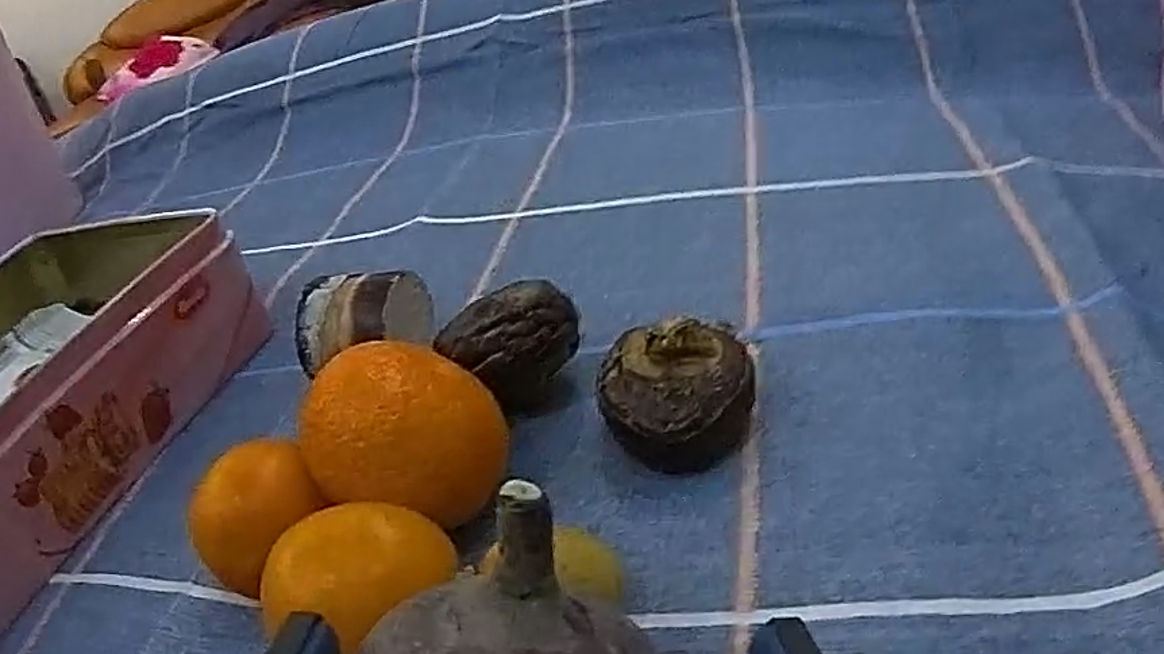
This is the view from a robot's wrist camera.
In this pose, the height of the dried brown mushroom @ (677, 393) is 2.1 cm.
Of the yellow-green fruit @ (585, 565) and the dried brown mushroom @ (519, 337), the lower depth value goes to the yellow-green fruit.
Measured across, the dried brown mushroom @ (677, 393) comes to 3.5 cm.
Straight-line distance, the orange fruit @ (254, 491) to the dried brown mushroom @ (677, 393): 9.4 cm.
